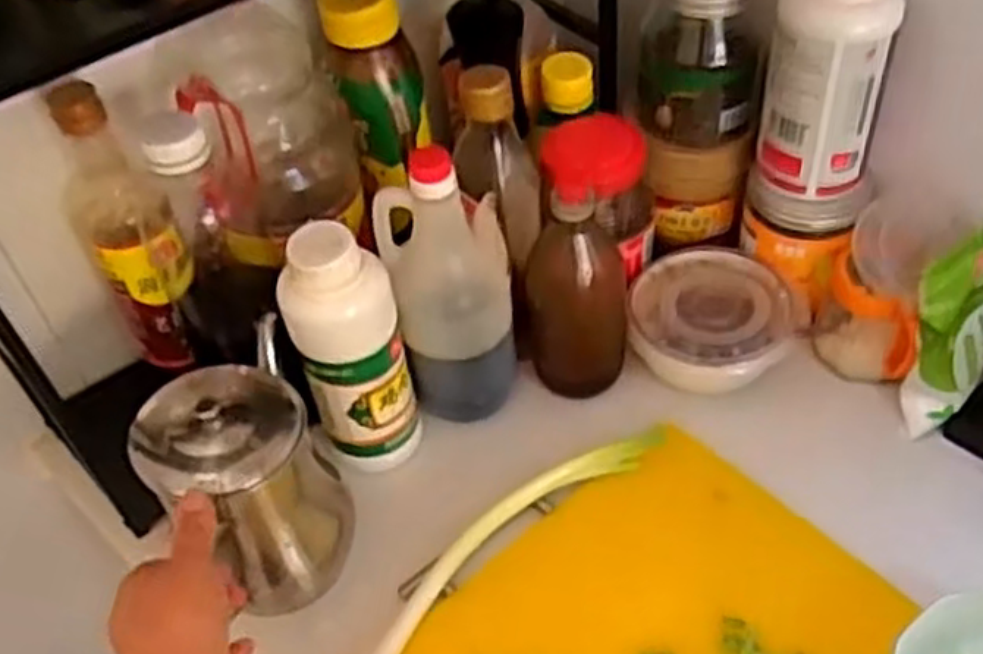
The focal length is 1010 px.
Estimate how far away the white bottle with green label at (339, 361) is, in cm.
70.9
